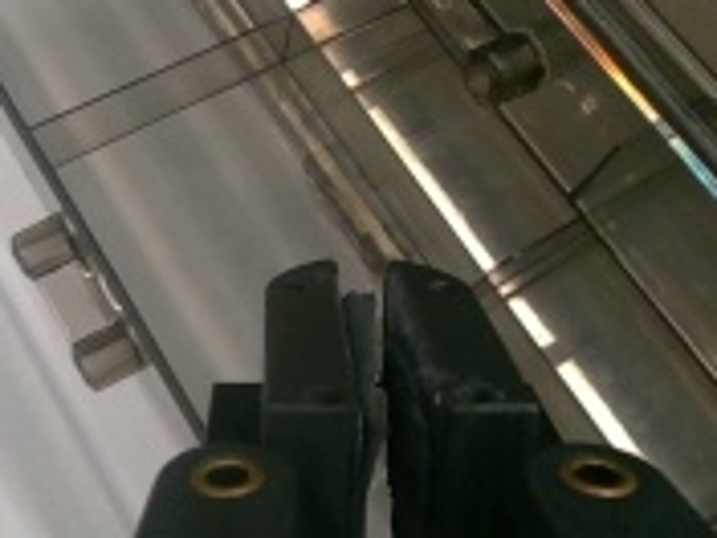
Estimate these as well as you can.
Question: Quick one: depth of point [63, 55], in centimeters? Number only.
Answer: 23.7

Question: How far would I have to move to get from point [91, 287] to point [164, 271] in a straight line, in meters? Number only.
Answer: 0.054

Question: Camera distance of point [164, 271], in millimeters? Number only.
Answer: 216

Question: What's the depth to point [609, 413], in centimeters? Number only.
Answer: 18.3

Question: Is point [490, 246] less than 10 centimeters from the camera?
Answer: No

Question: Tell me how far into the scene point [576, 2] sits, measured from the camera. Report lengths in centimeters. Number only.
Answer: 14.4

